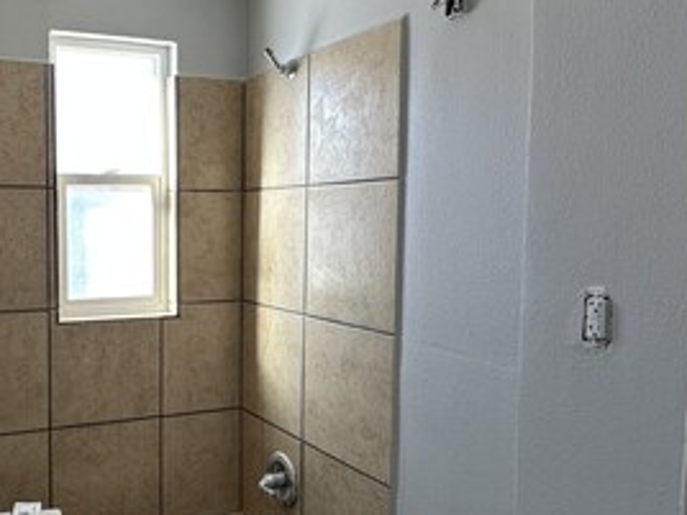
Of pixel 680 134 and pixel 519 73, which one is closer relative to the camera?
pixel 680 134

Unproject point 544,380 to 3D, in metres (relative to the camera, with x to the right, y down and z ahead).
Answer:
(0.35, 0.23, 1.48)

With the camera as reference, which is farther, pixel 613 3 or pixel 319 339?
pixel 319 339

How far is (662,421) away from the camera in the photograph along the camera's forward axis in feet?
4.29

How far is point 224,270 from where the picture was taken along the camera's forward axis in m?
2.51

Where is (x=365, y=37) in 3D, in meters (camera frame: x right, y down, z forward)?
(0.03, -0.58, 1.96)

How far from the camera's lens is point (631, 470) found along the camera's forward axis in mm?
1350

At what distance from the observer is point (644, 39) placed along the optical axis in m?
1.33

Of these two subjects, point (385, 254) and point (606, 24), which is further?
point (385, 254)

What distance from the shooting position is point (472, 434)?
168 cm

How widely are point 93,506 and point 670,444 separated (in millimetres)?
1729

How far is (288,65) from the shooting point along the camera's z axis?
7.42ft

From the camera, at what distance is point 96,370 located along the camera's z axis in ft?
7.37

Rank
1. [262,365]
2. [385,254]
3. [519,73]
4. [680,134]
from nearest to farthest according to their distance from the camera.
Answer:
1. [680,134]
2. [519,73]
3. [385,254]
4. [262,365]

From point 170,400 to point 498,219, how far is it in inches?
52.6

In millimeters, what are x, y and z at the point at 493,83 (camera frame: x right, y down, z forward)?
(284, -363, 1625)

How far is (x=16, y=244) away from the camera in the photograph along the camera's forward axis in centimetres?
207

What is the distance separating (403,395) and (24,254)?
1.22m

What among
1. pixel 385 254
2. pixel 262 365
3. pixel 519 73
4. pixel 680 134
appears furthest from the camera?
pixel 262 365

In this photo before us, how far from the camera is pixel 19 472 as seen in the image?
210cm

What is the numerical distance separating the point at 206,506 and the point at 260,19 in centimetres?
172

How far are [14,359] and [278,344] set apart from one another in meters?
0.86

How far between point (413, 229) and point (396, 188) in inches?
4.6
